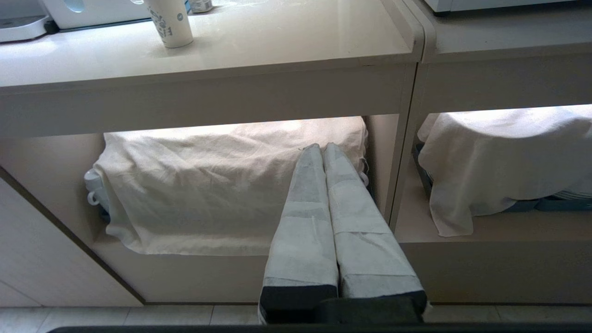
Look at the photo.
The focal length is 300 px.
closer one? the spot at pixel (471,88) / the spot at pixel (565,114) the spot at pixel (471,88)
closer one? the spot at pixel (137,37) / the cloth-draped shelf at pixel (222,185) the spot at pixel (137,37)
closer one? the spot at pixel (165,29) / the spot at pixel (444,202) the spot at pixel (165,29)
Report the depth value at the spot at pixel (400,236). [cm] 78.0 centimeters
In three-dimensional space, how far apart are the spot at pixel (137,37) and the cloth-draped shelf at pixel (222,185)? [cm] 37.7 centimeters
